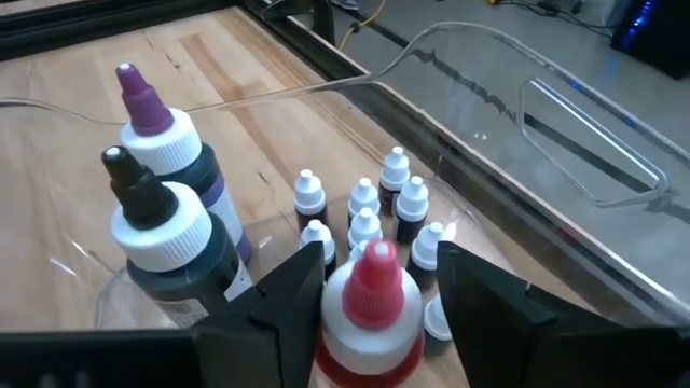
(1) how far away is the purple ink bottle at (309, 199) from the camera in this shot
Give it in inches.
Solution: 7.5
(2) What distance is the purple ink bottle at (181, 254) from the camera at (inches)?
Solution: 4.3
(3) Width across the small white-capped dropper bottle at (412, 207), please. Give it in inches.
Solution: 0.7
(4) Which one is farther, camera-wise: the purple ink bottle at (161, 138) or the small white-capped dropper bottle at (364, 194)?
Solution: small white-capped dropper bottle
